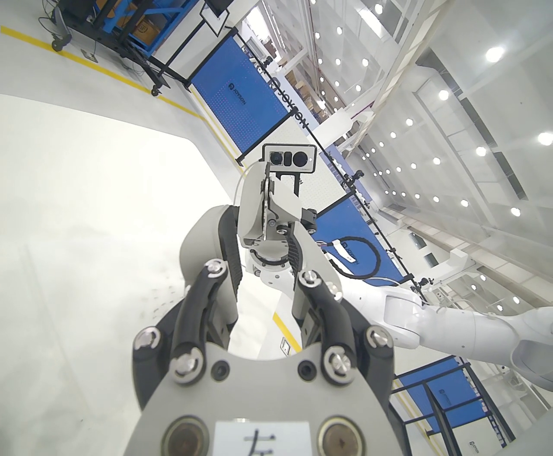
Is the surface at 384,133 more in the foreground than the surface at 268,95?
a: Yes b: No

b

Looking at this photo, is the surface at 156,144 or the surface at 263,128 farther from where the picture was taken?
a: the surface at 156,144 b: the surface at 263,128

b

in the picture how much farther away the surface at 343,101 is than the surface at 189,145
a: 4.37 m b: 6.34 m c: 3.01 m

b

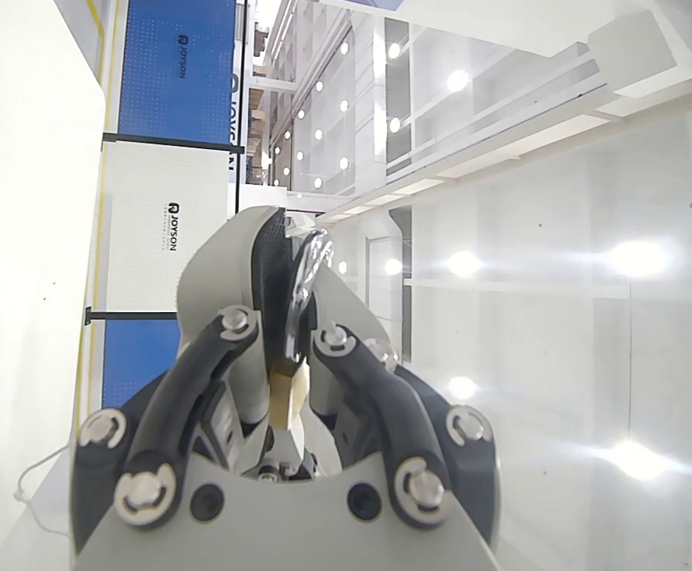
Is the surface at 541,353 more in the foreground than the surface at 215,57?
a: Yes b: No

b

Looking at this photo, is the surface at 644,355 or the surface at 232,14 farther from where the picture was taken?
a: the surface at 232,14 b: the surface at 644,355

b

in the picture how much farther away the surface at 386,91 is than the surface at 544,150
a: 1.24 m b: 2.44 m

b

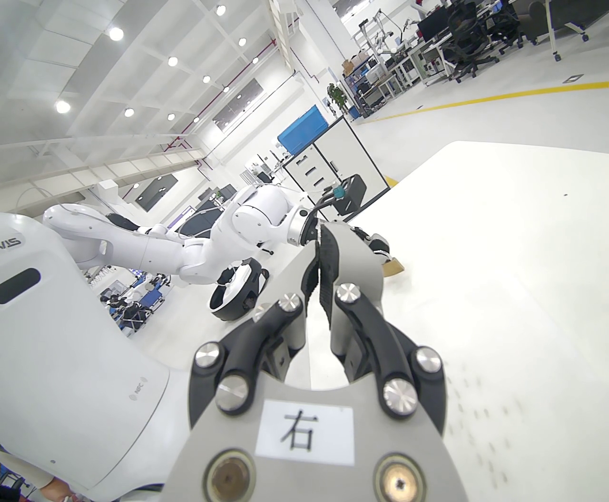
Is the surface at 305,172 more in the foreground than the surface at 175,445?
a: No b: Yes

a

Looking at this photo, is the surface at 510,420 or the surface at 78,108 farther from where the picture was taken?
a: the surface at 78,108 b: the surface at 510,420

a

in the picture how much farther away the surface at 206,141 is than the surface at 220,50
a: 1.34 m b: 0.90 m

a

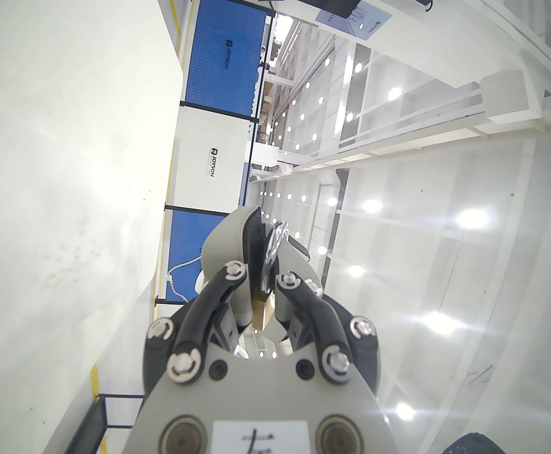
Is the surface at 323,181 more in the foreground than the surface at 420,228?
a: No b: Yes

a

Looking at this photo, is the surface at 349,116 or the surface at 457,323 farther from where the picture was taken?
a: the surface at 457,323 b: the surface at 349,116

b

